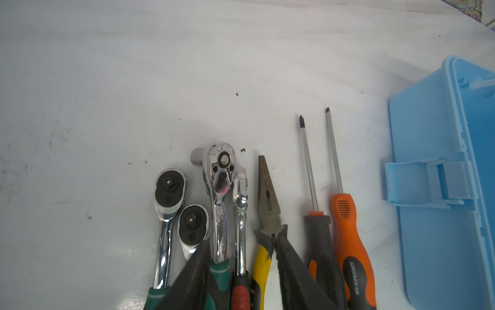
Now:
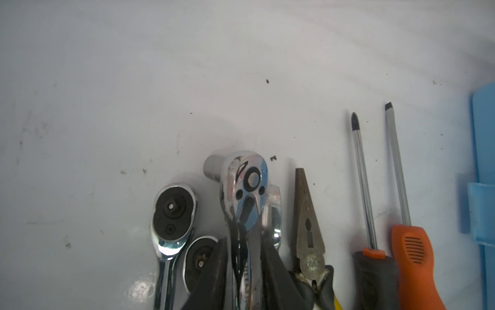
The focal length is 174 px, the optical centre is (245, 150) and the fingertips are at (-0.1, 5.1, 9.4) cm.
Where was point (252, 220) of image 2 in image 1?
[225, 188]
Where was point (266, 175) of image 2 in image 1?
[235, 158]
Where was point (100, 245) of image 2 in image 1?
[114, 216]
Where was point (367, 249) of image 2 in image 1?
[311, 211]
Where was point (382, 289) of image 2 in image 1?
[320, 235]
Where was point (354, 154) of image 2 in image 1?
[301, 145]
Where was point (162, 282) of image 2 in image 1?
[163, 236]
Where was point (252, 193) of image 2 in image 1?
[224, 169]
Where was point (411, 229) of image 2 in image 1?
[341, 195]
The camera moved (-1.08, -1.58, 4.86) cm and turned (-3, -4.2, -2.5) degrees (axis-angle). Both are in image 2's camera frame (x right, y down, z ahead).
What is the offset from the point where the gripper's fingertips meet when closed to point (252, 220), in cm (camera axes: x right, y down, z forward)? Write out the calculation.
Same point in image 1: (225, 188)
Lens distortion: small
With the camera's turn undone = (225, 188) rotated by (3, 4.2, 2.5) degrees = (237, 178)
Disparity in y = 178 - 220 = -42 px
Pixels from centre = 178 - 150 = 28 px
Depth = (focal length * move down - pixels from centre * move ahead) / disparity = (174 * (-1.58) - 28 * 4.86) / (-42) = (-274.92 - 136.08) / (-42) = -411 / (-42) = 9.8 cm
Right of the camera: about 0.4 cm
Down from the camera: about 3.7 cm
Offset = (right, down, depth) - fingertips = (0.4, 3.7, 9.8) - (-0.1, 5.1, 9.4) = (0.5, -1.4, 0.4) cm
Would the fingertips close on that exact spot? maybe
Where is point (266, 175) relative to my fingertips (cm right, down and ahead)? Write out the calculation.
Same point in image 1: (235, 158)
Lens distortion: small
With the camera's turn undone = (235, 158) rotated by (3, 4.2, 2.5) degrees = (248, 149)
Disparity in y = 149 - 175 = -26 px
Pixels from centre = 149 - 150 = -1 px
Depth = (focal length * move down - pixels from centre * move ahead) / disparity = (174 * (-1.58) - (-1) * 4.86) / (-26) = (-274.92 - (-4.86)) / (-26) = -270.06 / (-26) = 10.4 cm
Right of the camera = (x - centre x) * depth / focal length = (266 - 245) * 10.4 / 174 = 1.3 cm
Down from the camera = (y - centre y) * depth / focal length = (175 - 150) * 10.4 / 174 = 1.5 cm
Offset = (right, down, depth) - fingertips = (1.3, 1.5, 10.4) - (-0.1, 5.1, 9.4) = (1.4, -3.6, 1.0) cm
Would the fingertips close on that exact spot? no
